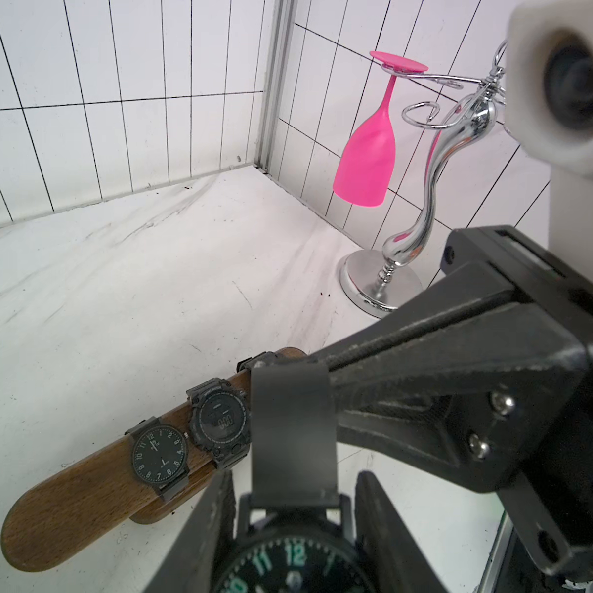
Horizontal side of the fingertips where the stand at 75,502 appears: left
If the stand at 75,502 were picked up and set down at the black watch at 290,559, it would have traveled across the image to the right.
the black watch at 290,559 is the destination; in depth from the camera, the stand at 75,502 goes closer
